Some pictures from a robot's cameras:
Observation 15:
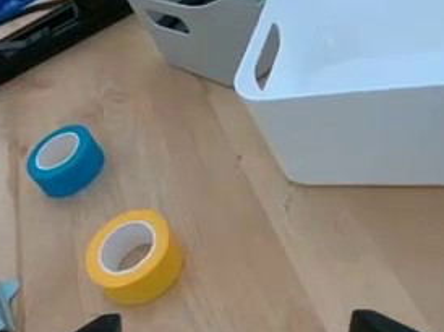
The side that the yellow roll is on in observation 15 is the left.
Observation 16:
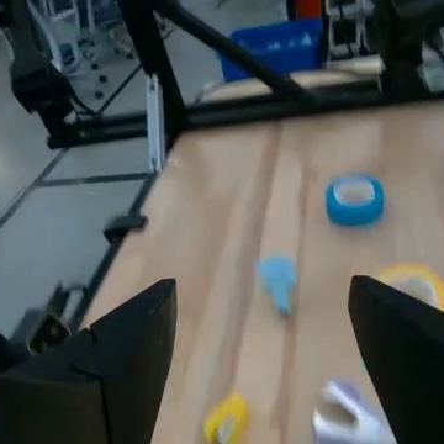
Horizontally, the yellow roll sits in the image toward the right.
